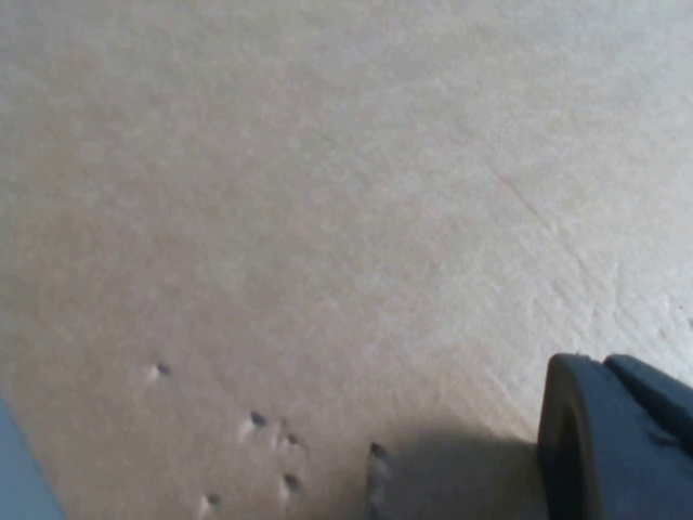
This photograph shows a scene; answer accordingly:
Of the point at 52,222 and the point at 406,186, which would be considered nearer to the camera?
the point at 52,222

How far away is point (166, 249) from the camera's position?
0.349 ft

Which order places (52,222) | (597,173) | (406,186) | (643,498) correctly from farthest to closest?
(597,173) → (406,186) → (52,222) → (643,498)

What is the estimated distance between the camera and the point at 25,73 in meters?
0.12

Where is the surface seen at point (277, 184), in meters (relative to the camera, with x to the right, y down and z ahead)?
(-0.012, -0.016, 0.123)

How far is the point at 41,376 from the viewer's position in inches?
3.52

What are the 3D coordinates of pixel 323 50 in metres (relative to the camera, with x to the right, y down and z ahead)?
(-0.004, -0.050, 0.150)

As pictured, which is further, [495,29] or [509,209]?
[495,29]

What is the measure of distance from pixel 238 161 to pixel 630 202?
10.0cm

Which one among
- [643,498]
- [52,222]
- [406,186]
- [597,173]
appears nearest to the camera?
[643,498]

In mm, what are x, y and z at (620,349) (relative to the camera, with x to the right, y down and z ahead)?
(58, 17, 136)

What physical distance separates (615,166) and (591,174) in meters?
0.01

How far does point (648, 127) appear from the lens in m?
0.19

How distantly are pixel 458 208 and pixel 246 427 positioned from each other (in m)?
0.07

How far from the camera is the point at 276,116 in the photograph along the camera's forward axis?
133 mm

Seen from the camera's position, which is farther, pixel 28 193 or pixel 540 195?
pixel 540 195

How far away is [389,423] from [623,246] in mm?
81

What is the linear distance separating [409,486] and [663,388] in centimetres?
4.1

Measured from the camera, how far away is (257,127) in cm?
12.9

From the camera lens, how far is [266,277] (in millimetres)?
111

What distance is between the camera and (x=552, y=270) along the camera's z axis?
0.458 ft

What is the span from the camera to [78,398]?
0.294 feet

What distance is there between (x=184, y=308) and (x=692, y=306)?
4.54 inches
